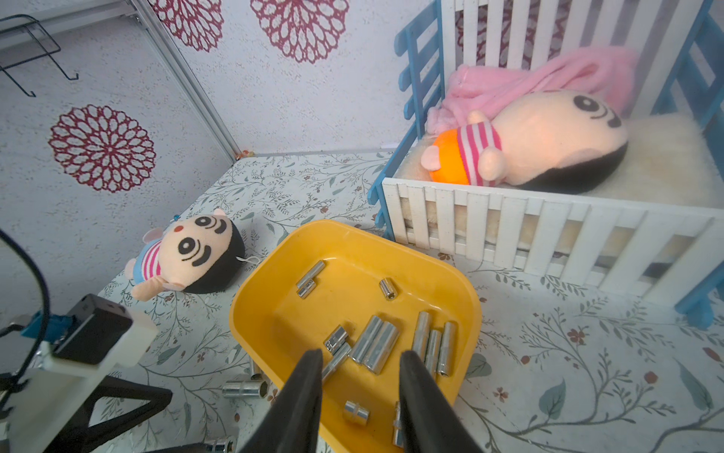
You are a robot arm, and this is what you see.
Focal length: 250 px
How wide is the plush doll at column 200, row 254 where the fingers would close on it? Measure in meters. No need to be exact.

0.10 meters

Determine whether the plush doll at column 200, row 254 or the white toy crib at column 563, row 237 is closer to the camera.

the white toy crib

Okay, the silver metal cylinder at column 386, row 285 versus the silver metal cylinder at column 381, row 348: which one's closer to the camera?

the silver metal cylinder at column 381, row 348

